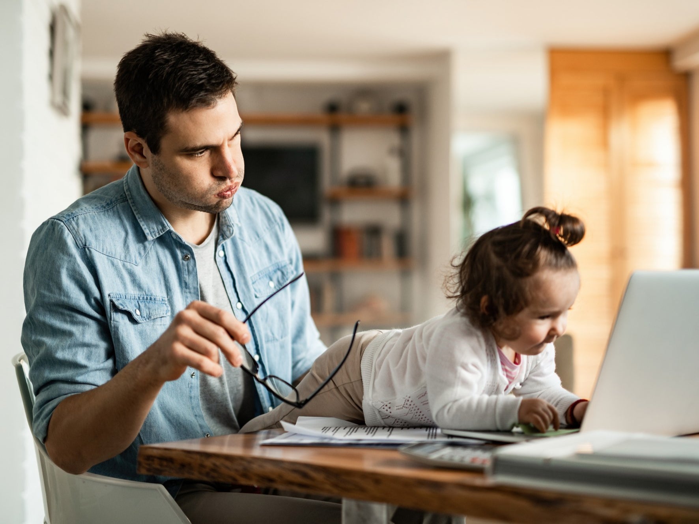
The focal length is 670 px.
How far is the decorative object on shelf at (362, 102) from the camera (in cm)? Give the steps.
Endpoints: (349, 103), (379, 103)
Real span ≈ 29.0 cm
Apparent span = 379 - 349 = 30 px
Depth = focal length * real span / apparent span = 670 * 29.0 / 30 = 647.7 cm
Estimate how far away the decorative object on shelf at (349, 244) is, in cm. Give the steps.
Endpoints: (347, 225), (347, 259)
Real span ≈ 32.1 cm
Apparent span = 259 - 225 = 34 px
Depth = focal length * real span / apparent span = 670 * 32.1 / 34 = 632.6 cm
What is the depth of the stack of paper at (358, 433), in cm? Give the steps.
Endpoints: (267, 440), (482, 443)
Real span ≈ 27.2 cm
Apparent span = sqrt((482 - 267)^2 + (443 - 440)^2) = 215 px
Depth = focal length * real span / apparent span = 670 * 27.2 / 215 = 84.8 cm
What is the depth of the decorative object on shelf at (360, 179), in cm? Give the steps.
Endpoints: (346, 178), (377, 178)
Real span ≈ 29.7 cm
Apparent span = 377 - 346 = 31 px
Depth = focal length * real span / apparent span = 670 * 29.7 / 31 = 641.9 cm
